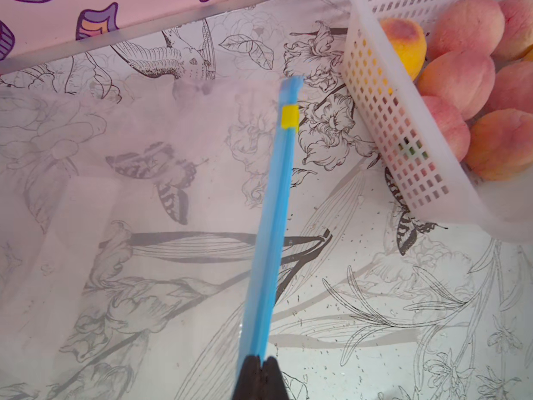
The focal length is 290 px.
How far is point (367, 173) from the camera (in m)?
0.321
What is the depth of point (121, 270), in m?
0.252
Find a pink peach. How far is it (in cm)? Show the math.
Pixel: (457, 78)
Edge pixels: (432, 61), (488, 95)
Apparent size = sqrt((488 - 432)**2 + (95 - 61)**2) = 66 px
Actual size ~ 6.4 cm
Distance = focal length * actual size / apparent size = 290 * 6.4 / 66 = 28.1 cm
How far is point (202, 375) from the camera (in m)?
0.240
